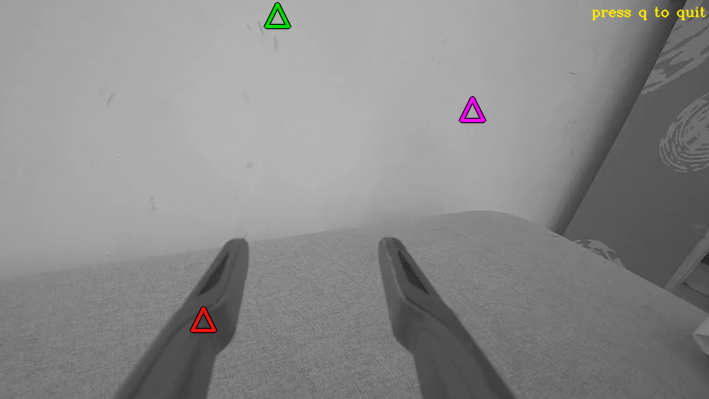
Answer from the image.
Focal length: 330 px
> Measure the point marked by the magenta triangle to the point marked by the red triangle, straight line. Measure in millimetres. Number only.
650
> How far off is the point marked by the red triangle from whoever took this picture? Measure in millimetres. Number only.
73
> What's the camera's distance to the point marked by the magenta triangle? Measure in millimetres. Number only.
641
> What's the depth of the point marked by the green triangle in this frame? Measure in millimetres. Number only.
404
